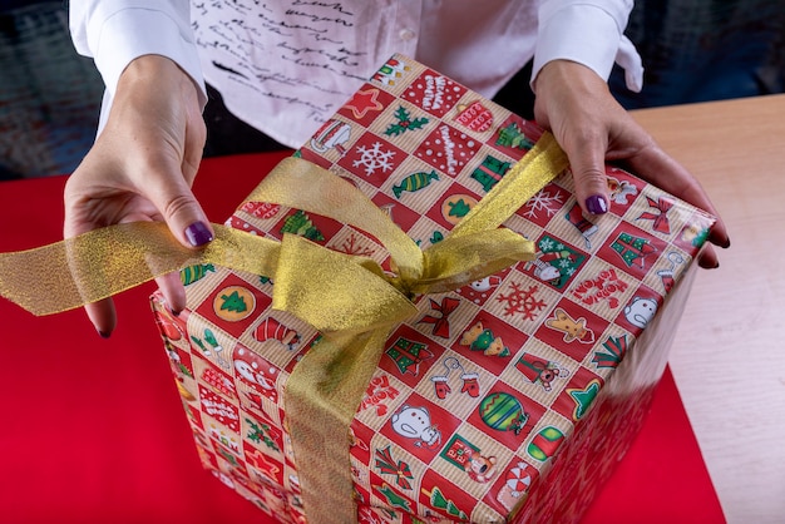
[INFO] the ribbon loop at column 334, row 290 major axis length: 9.0 centimeters
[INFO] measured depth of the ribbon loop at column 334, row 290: 90.0 centimeters
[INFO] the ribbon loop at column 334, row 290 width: 5.2 centimeters
